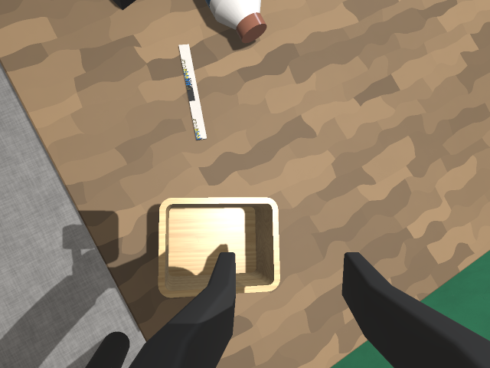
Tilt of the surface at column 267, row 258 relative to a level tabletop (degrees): 90
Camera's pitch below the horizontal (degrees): 77
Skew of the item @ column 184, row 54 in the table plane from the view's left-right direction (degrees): 79
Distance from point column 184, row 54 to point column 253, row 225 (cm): 19.9
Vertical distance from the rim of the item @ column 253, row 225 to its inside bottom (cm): 6.5
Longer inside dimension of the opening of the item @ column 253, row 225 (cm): 8.8
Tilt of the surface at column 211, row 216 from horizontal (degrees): 0
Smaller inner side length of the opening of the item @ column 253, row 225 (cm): 6.8
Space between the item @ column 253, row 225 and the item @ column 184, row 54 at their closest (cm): 6.6
